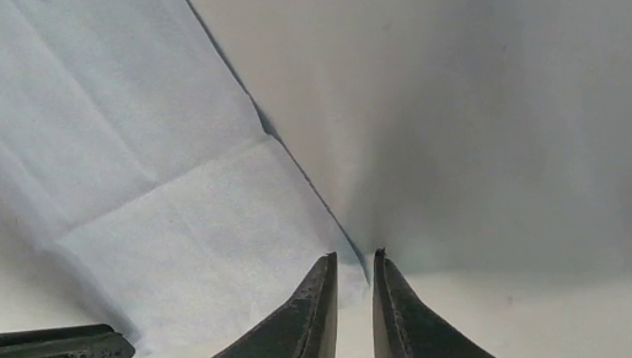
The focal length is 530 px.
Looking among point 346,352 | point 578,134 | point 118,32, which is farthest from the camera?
point 346,352

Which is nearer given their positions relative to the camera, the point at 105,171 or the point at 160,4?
the point at 160,4

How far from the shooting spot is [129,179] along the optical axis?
184 mm

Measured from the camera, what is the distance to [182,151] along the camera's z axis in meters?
0.166

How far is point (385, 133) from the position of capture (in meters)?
0.131

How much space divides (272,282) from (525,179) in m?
0.092

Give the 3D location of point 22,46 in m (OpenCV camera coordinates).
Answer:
(-0.091, -0.041, 0.176)

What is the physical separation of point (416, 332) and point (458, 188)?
0.163 feet

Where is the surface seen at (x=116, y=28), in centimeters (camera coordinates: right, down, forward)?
(-5.5, -4.1, 15.5)

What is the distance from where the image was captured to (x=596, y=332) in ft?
0.426

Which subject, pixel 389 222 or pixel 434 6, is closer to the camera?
pixel 434 6

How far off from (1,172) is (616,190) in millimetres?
217

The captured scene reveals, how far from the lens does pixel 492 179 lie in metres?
0.123

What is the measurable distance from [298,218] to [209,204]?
0.032 m

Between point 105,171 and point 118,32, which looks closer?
point 118,32

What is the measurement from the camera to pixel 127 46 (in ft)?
0.512

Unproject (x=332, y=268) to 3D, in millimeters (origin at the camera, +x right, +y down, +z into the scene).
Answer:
(4, 23, 133)

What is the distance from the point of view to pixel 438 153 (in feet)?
0.416

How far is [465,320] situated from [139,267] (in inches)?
4.95

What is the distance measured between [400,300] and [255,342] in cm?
3.4

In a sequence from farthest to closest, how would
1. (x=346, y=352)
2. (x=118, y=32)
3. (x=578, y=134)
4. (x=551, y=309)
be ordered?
(x=346, y=352) > (x=118, y=32) > (x=551, y=309) > (x=578, y=134)

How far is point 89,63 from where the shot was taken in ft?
0.545

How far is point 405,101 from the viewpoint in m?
0.125
